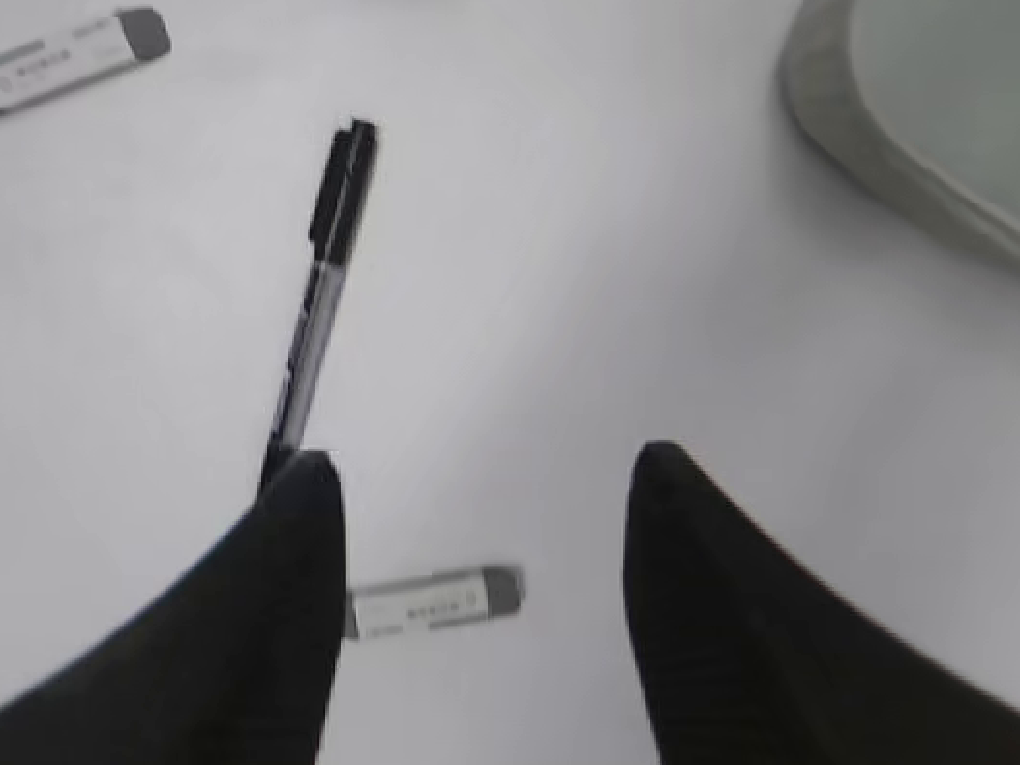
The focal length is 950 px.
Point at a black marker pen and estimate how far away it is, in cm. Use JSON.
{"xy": [316, 303], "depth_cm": 30.7}
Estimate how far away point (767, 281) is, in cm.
32.0
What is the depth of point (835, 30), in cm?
24.4
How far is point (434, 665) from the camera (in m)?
0.335
